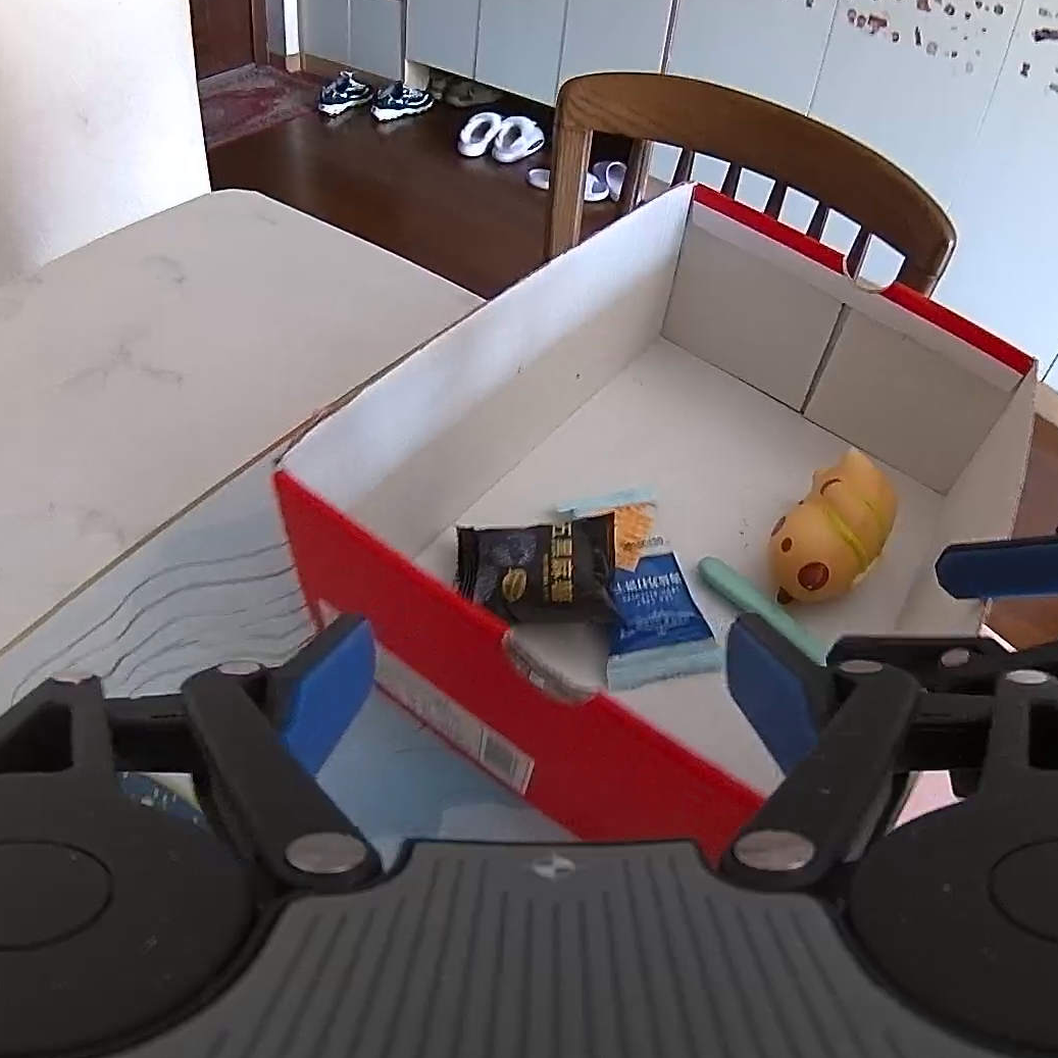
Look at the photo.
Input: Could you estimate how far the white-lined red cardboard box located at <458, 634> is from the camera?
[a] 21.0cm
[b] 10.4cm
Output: a
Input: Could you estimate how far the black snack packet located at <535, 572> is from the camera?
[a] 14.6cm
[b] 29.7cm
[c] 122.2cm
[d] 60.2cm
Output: b
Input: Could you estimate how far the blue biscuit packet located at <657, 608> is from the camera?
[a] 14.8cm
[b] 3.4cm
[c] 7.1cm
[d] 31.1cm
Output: d
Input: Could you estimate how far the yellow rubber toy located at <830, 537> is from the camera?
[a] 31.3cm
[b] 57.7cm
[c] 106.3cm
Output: a
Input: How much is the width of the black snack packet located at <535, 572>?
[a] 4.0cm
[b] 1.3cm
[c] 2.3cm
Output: a
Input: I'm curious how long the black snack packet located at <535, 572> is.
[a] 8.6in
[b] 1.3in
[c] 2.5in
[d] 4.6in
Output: c
